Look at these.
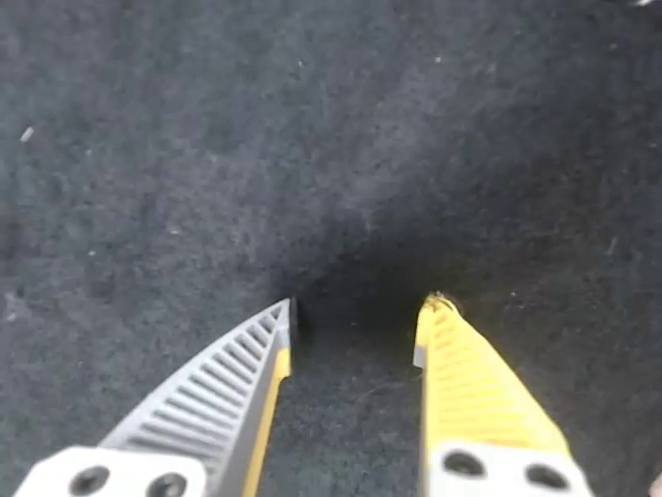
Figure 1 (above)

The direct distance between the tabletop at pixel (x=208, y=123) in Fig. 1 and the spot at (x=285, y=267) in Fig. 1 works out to 3.8 cm.
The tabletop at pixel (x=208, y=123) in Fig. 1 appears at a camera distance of 10.2 cm.
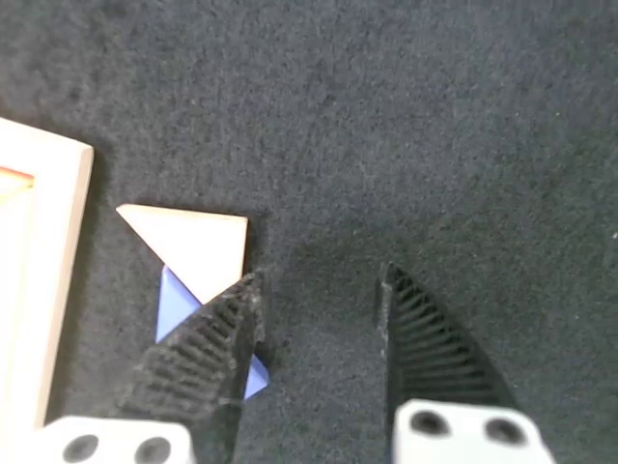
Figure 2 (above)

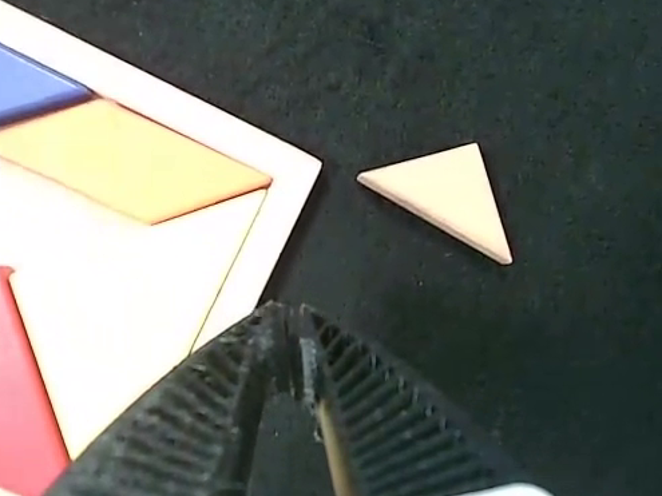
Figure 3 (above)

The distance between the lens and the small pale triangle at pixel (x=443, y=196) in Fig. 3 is 17.1 cm.
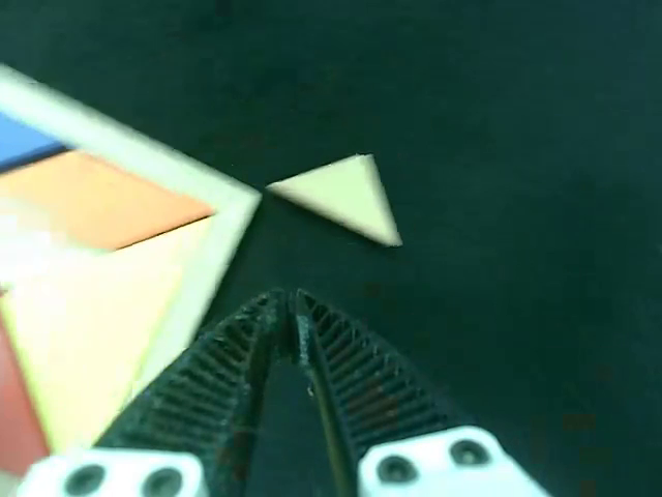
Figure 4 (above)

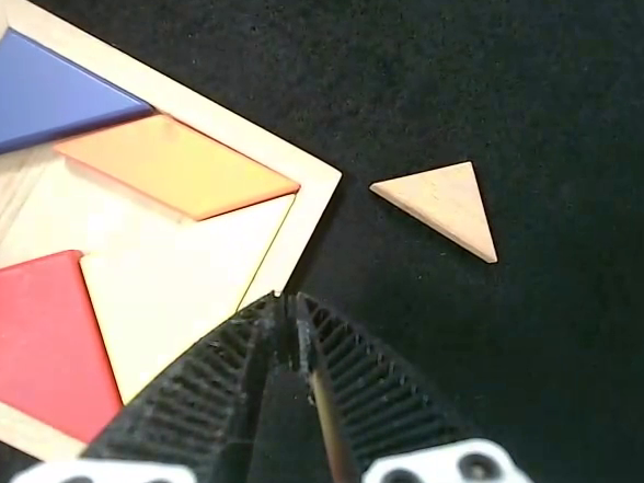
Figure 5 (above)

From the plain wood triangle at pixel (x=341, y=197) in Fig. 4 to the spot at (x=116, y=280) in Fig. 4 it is 8.3 cm.
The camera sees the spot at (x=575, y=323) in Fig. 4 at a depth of 18.2 cm.
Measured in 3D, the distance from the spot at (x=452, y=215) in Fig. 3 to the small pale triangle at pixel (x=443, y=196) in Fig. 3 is 0.6 cm.
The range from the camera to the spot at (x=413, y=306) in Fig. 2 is 10.8 cm.
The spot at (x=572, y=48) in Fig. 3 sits 18.2 cm from the camera.
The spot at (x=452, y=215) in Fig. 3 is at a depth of 17.1 cm.
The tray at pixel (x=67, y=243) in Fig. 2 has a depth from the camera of 12.4 cm.
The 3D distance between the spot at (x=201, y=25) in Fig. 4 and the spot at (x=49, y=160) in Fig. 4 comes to 7.3 cm.
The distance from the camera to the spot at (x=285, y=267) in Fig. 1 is 11.5 cm.
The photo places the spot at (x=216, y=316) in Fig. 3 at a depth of 16.5 cm.
